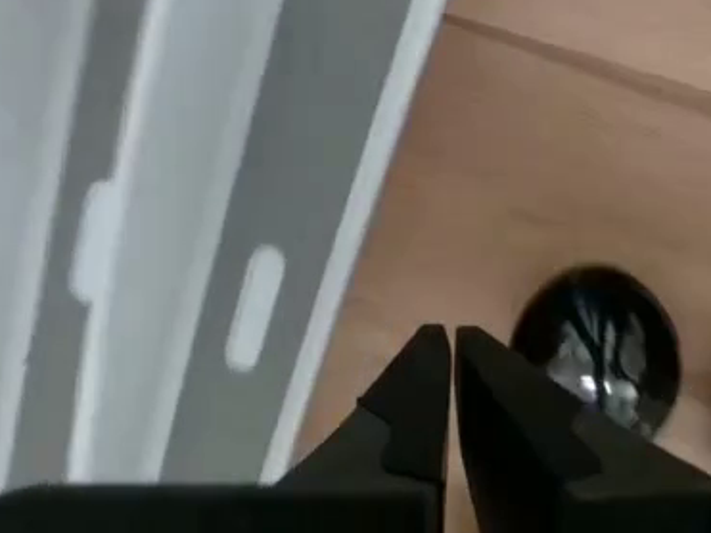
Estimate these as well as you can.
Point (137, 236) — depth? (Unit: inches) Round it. about 8 in
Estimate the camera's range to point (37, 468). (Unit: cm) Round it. about 24 cm
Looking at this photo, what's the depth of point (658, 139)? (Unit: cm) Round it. about 16 cm
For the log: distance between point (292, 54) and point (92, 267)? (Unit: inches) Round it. about 4 in
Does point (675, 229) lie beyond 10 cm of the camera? yes
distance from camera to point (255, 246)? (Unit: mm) about 190 mm
